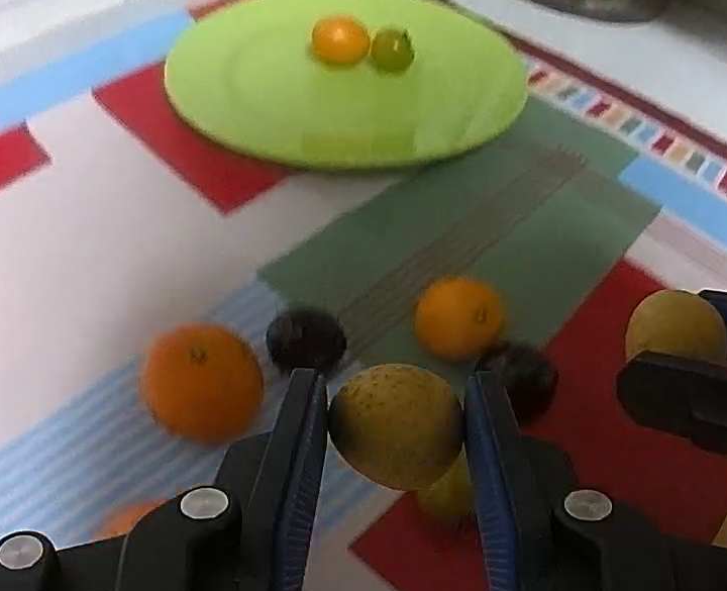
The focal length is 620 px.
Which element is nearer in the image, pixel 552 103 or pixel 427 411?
pixel 427 411

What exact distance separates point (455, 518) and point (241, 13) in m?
0.354

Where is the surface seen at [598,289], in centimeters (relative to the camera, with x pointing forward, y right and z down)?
(26.5, 10.5, -0.1)

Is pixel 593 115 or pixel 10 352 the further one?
pixel 593 115

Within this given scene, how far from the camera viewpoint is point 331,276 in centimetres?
26.3

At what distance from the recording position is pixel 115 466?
0.200m

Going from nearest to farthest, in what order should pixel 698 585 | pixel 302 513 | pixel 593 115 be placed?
pixel 698 585 → pixel 302 513 → pixel 593 115

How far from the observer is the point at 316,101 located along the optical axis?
1.128 feet

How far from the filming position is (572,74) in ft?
1.314

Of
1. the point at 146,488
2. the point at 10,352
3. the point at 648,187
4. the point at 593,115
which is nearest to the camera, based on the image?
the point at 146,488

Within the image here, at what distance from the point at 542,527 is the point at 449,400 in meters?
0.044

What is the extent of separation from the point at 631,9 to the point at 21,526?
0.555 meters

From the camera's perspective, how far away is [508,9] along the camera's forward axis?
0.471 meters

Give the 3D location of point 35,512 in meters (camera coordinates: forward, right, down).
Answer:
(0.184, -0.113, 0.077)

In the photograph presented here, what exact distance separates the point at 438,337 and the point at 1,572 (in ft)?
0.571

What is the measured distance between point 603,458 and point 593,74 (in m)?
0.301

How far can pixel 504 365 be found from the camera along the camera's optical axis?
0.687 feet

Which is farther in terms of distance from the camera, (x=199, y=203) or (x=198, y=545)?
(x=199, y=203)

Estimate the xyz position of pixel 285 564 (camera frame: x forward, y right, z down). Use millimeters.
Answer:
(76, -11, 36)

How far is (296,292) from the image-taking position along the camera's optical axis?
0.843 feet

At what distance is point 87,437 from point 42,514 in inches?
1.34

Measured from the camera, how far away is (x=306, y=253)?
272 millimetres

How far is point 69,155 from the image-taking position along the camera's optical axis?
30.9cm
